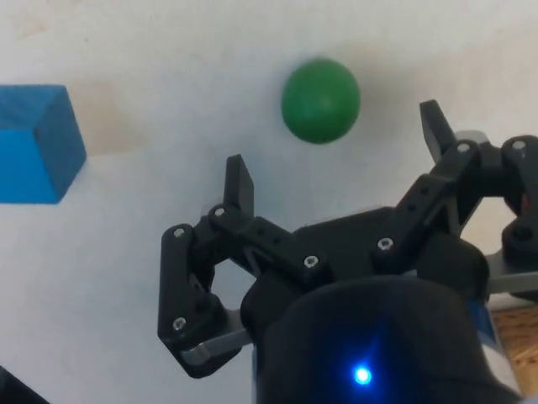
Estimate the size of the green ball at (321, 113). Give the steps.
True size ~ 4.2 cm
Endpoints: (321, 59), (321, 143)
Size in pixels = 143 - 59 = 84 px
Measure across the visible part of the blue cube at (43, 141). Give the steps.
True size ~ 6.8 cm
Endpoints: (43, 85), (43, 203)
Size in pixels = 203 - 85 = 118 px
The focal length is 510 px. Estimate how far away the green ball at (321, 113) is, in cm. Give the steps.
Depth = focal length * true size / size in pixels = 510 * 4.2 / 84 = 25.5 cm
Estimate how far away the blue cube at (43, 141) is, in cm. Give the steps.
Depth = focal length * true size / size in pixels = 510 * 6.8 / 118 = 29.4 cm
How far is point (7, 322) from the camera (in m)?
0.449
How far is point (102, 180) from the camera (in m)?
0.344
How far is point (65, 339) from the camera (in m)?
0.461
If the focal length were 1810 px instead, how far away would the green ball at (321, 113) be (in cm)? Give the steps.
Depth = focal length * true size / size in pixels = 1810 * 4.2 / 84 = 90.5 cm
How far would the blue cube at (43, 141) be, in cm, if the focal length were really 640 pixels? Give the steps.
Depth = focal length * true size / size in pixels = 640 * 6.8 / 118 = 36.9 cm
